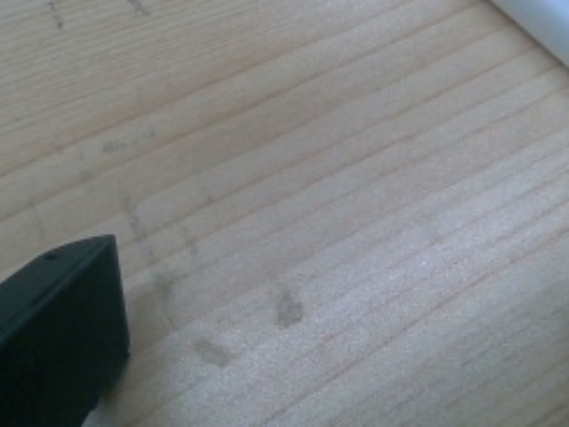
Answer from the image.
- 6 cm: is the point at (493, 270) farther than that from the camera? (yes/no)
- yes
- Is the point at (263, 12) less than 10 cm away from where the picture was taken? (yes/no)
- no
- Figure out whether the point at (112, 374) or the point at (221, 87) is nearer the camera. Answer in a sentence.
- Measured from the camera, the closer of the point at (221, 87) and the point at (112, 374) is the point at (112, 374).
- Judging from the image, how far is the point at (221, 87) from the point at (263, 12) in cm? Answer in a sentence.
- The Euclidean distance from the point at (221, 87) to the point at (263, 12) measures 2.8 cm.
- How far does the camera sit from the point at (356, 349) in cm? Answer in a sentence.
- Measured from the camera, the point at (356, 349) is 9.9 cm away.
